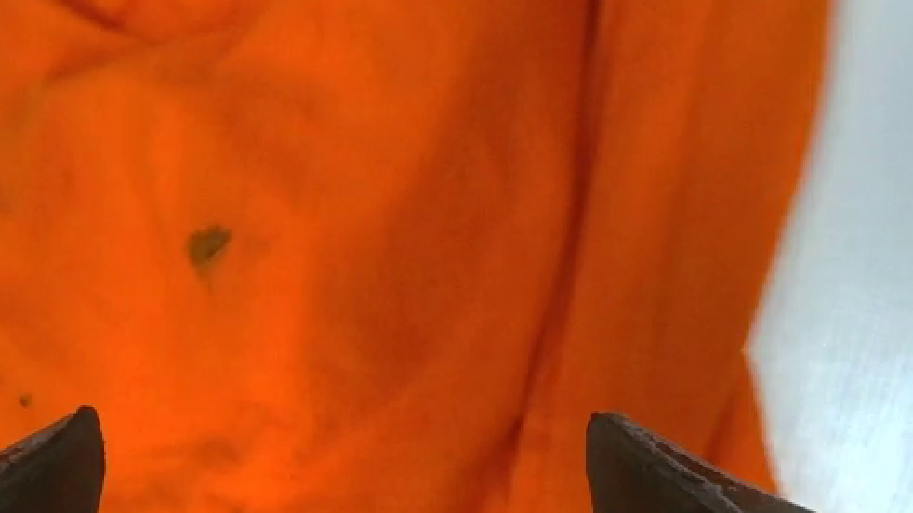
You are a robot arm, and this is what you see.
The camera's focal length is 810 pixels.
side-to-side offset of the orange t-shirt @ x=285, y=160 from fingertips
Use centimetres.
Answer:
About 1.9cm left, I think.
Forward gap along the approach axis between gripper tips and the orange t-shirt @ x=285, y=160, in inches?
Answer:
4.3in forward.
